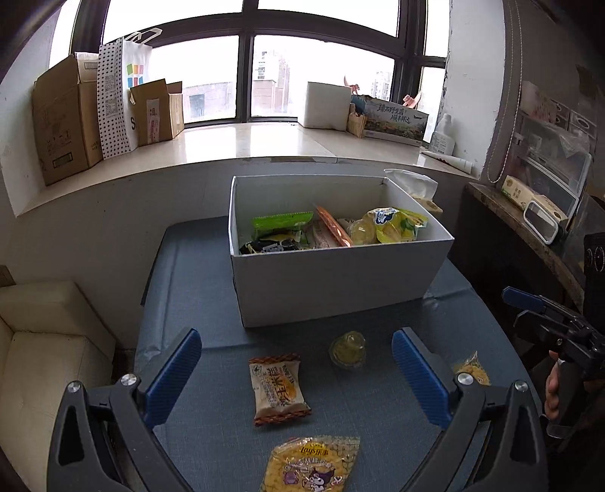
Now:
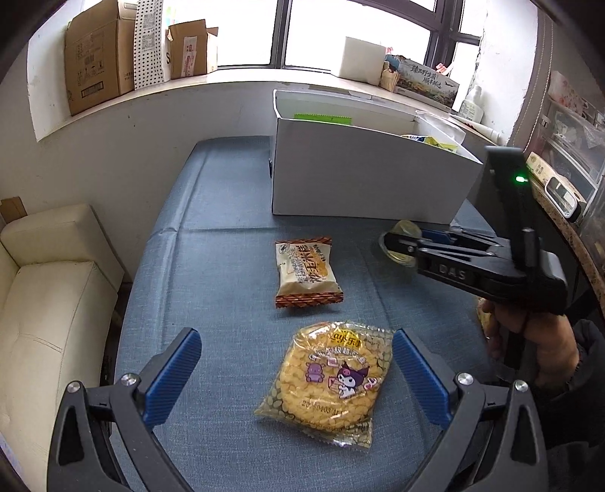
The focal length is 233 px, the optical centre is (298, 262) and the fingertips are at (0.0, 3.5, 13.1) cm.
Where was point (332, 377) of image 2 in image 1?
[305, 479]
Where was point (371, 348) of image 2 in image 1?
[337, 454]
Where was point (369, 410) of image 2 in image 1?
out of view
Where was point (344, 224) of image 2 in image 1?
[313, 329]
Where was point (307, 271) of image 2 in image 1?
[277, 396]
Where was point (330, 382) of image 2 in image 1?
[303, 483]
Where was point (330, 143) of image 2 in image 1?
[290, 268]
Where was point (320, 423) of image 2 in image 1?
out of view
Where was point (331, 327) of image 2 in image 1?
[301, 442]
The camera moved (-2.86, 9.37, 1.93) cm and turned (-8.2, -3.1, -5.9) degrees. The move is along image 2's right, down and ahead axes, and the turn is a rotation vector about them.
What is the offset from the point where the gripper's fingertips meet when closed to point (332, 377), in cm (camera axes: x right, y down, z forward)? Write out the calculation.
Same point in image 1: (305, 479)
Lens distortion: too large to triangulate
Depth ≈ 14.9 cm
Right of the camera ≈ 2.4 cm
Down from the camera ≈ 8.1 cm
From the fingertips = (right, down, depth) - fingertips = (2.4, 8.1, 14.9) - (0.0, 3.5, 13.1) = (2.4, 4.6, 1.8) cm
Between the fingers? no
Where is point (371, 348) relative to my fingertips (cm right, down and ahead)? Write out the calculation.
Same point in image 1: (337, 454)
Lens distortion: too large to triangulate
Depth ≈ 16.7 cm
Right of the camera ≈ 5.7 cm
Down from the camera ≈ 6.7 cm
From the fingertips = (right, down, depth) - fingertips = (5.7, 6.7, 16.7) - (0.0, 3.5, 13.1) = (5.7, 3.2, 3.6) cm
Between the fingers? no
